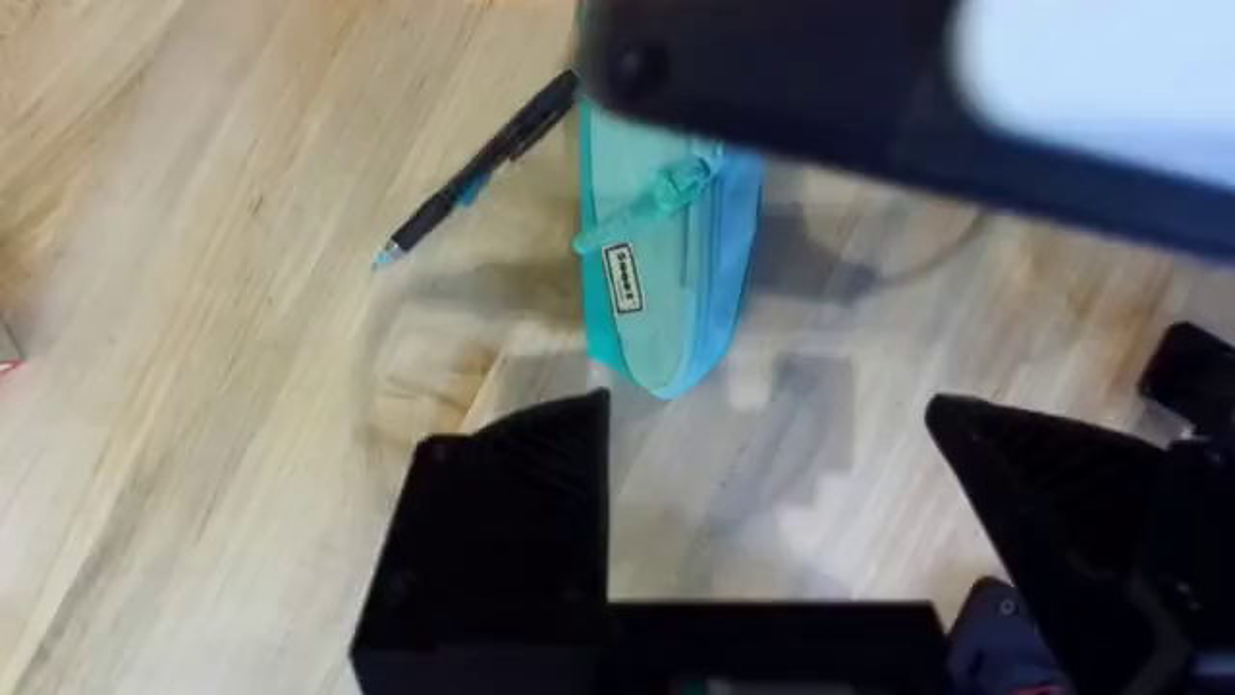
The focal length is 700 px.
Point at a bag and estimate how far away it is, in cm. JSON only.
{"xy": [664, 271], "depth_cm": 30.4}
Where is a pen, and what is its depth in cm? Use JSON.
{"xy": [473, 174], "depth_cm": 36.5}
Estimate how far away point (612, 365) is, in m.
0.358
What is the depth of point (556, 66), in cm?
37.2
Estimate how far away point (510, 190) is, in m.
0.371
